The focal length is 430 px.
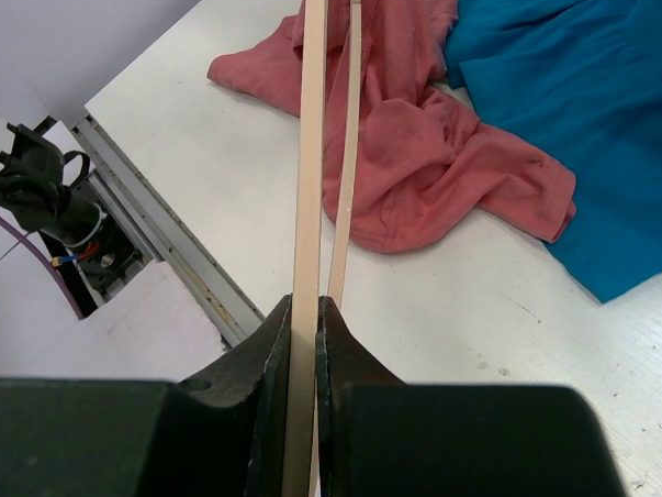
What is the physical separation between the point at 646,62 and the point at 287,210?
0.366 metres

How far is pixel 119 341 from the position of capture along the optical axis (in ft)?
1.530

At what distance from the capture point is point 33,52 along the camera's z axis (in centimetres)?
68.3

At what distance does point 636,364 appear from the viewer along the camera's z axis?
29.4cm

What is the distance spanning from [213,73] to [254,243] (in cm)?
29.9

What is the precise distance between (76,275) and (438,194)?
0.455m

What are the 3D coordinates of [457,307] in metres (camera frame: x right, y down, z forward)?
(0.104, 0.049, 0.356)

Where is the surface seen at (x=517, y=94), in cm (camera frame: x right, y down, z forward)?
(18.0, -14.9, 41.6)

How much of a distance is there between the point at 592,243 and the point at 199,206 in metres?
0.412

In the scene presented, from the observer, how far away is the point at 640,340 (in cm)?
30.0

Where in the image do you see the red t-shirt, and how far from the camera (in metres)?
(415, 159), 0.374 metres

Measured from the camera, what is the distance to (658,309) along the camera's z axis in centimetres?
30.5

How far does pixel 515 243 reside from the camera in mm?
364

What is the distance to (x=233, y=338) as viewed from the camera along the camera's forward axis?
422mm

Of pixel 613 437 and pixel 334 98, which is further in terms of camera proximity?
pixel 334 98

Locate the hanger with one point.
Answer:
(309, 148)

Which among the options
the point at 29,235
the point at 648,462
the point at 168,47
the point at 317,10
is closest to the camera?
the point at 317,10

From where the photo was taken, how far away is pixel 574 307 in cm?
32.4

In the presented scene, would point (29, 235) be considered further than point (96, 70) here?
No
